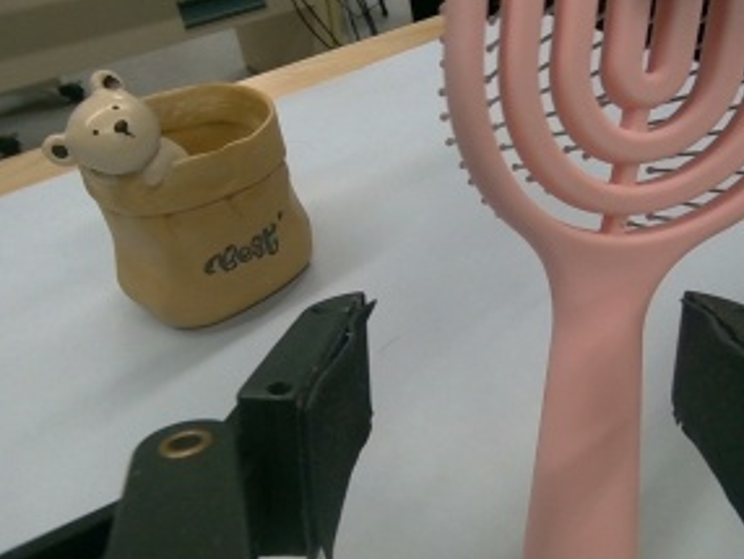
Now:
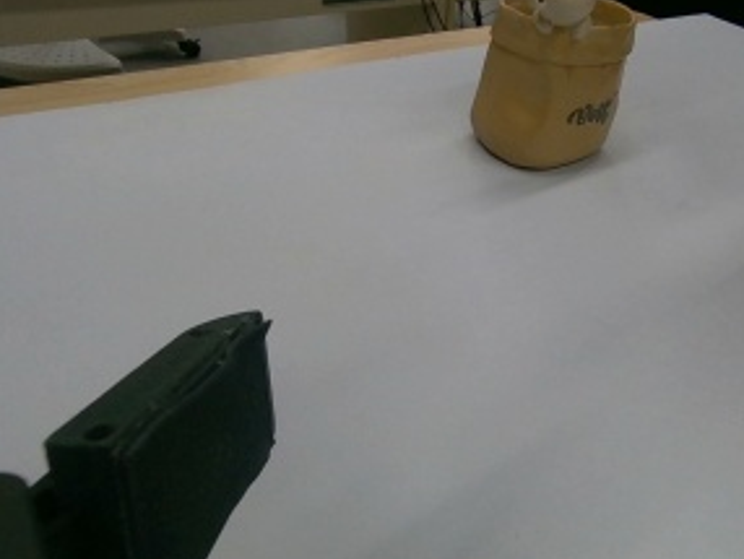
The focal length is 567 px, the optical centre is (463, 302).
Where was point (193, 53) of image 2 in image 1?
[77, 96]
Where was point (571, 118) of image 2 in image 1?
[209, 268]
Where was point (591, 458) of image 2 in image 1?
out of view
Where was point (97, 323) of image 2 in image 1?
out of view
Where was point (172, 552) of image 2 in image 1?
on the gripper
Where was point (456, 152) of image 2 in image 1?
[109, 316]
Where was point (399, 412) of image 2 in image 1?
out of view
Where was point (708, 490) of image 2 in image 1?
out of view
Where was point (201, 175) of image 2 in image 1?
out of view
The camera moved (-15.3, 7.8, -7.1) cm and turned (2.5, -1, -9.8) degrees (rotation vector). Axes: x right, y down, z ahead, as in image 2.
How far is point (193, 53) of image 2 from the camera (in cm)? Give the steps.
Same point in image 1: (77, 96)
Lens distortion: small
Without the rotation = (77, 96) rotated by (-2.5, 1, 9.8) degrees = (135, 66)
Disparity in x = 135 − 193 = -58 px
Pixels from centre = 135 − 463 = -328 px
Depth = (focal length × move right − pixels from centre × move ahead) ÷ disparity = (567 × (-15.3) − (-328) × (-7.1)) ÷ (-58) = (-8675.1 − 2328.8) ÷ (-58) = -11003.9 ÷ (-58) = 189.7 cm
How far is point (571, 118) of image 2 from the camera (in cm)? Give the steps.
Same point in image 1: (209, 268)
Lens distortion: small
Without the rotation = (209, 268) rotated by (-2.5, 1, 9.8) degrees = (229, 251)
Disparity in x = 229 − 571 = -342 px
Pixels from centre = 229 − 463 = -234 px
Depth = (focal length × move right − pixels from centre × move ahead) ÷ disparity = (567 × (-15.3) − (-234) × (-7.1)) ÷ (-342) = (-8675.1 − 1661.4) ÷ (-342) = -10336.5 ÷ (-342) = 30.2 cm
